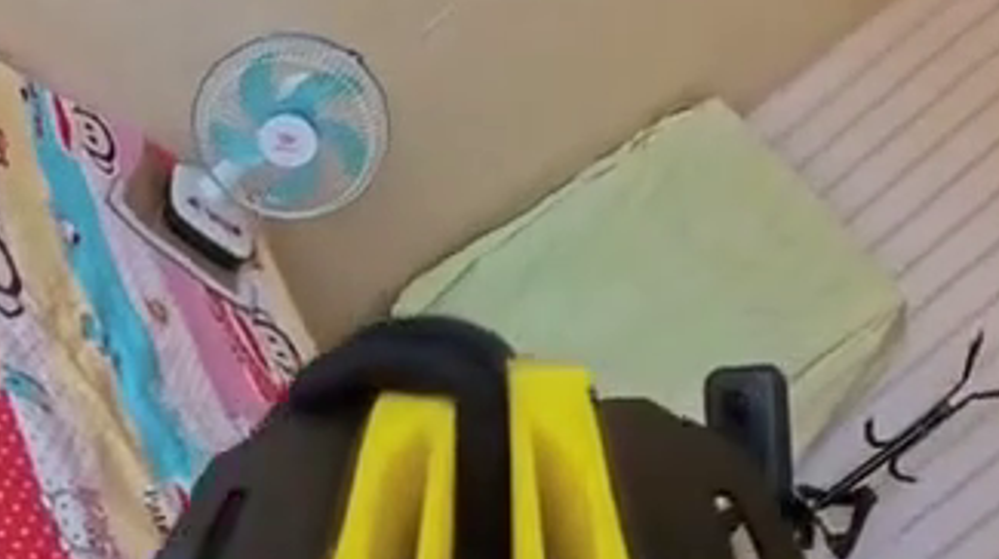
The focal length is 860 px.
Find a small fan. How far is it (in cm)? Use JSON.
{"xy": [287, 124], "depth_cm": 168.0}
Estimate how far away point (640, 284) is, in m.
2.722
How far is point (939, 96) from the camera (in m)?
2.921
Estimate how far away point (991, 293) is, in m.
2.674
